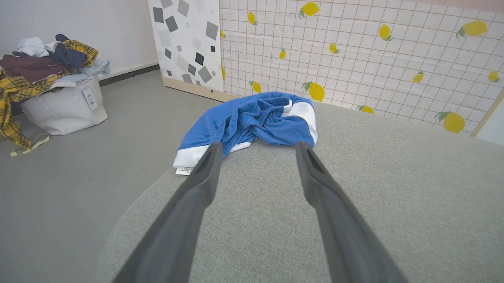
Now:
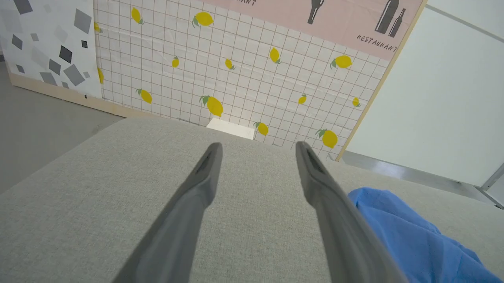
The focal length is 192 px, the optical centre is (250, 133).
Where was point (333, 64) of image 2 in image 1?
[460, 33]
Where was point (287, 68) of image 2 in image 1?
[399, 44]
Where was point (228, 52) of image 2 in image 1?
[332, 37]
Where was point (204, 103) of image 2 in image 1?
[307, 89]
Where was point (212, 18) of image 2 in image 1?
[317, 6]
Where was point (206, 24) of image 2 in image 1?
[311, 14]
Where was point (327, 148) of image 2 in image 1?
[449, 134]
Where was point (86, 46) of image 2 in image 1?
[213, 50]
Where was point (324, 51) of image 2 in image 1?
[448, 19]
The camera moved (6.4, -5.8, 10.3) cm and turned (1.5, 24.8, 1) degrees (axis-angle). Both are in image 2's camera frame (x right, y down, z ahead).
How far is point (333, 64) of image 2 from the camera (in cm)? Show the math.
In image 1: (460, 33)
Lens distortion: too large to triangulate
Depth ≈ 78.5 cm
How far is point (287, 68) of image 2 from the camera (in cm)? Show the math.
In image 1: (399, 44)
Lens distortion: too large to triangulate
Depth ≈ 80.8 cm
